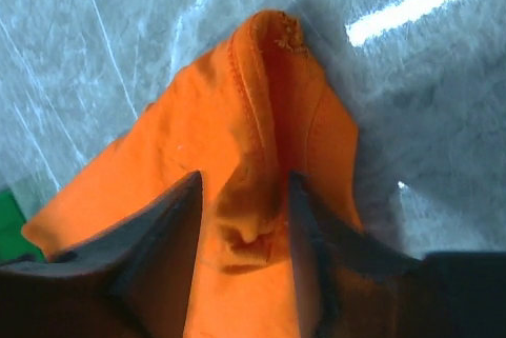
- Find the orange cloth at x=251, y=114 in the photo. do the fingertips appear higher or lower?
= lower
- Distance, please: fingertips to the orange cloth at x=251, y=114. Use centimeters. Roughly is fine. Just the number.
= 3
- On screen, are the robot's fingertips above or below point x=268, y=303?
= above
